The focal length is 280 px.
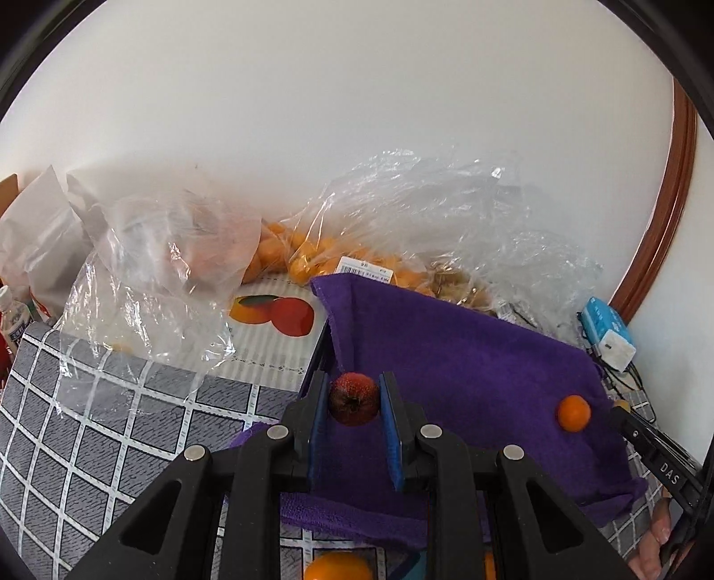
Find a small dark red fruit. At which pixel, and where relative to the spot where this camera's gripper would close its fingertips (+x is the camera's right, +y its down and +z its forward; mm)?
(354, 398), offset (1, 0, -27)

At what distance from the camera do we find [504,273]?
0.315 metres

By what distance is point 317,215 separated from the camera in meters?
0.285

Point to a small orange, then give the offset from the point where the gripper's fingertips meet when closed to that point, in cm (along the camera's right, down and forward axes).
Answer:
(574, 413), offset (21.5, 6.6, 5.7)

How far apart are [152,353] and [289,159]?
26.8 cm

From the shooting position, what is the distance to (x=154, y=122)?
0.783 ft

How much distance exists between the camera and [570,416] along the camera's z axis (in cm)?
18.9

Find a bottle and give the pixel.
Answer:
[11, 315]

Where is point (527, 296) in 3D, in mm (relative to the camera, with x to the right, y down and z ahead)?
(223, -16, 300)

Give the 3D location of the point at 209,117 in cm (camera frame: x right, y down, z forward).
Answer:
(-18.4, -24.7, 25.3)

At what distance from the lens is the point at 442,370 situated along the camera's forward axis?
23.5cm

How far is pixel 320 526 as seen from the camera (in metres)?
0.105

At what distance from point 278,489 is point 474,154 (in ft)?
1.266

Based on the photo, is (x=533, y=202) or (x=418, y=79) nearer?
(x=418, y=79)

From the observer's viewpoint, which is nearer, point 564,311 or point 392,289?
point 392,289

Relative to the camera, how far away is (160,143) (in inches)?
10.26

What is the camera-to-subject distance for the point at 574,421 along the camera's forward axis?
18.5 centimetres

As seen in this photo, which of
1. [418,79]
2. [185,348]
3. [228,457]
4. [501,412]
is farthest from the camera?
[418,79]

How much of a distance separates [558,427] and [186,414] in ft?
1.055

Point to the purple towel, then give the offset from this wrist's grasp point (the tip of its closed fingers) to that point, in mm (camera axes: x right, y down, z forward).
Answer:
(469, 357), offset (116, 14, 124)

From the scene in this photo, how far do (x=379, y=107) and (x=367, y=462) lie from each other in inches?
13.91
